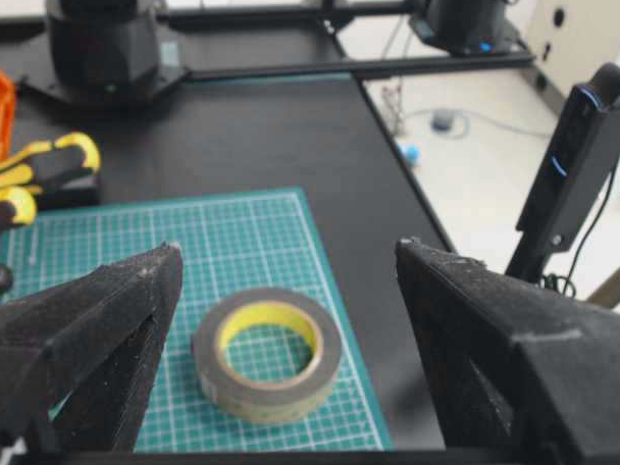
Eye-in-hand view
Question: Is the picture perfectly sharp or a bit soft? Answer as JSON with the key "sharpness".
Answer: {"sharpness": "a bit soft"}

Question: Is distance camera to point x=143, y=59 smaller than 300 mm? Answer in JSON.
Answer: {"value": false}

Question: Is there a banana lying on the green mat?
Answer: No, there is no banana on the green mat.

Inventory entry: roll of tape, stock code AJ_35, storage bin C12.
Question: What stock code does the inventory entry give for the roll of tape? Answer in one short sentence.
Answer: The stock code for the roll of tape is AJ_35.

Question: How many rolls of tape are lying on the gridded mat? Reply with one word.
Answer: One

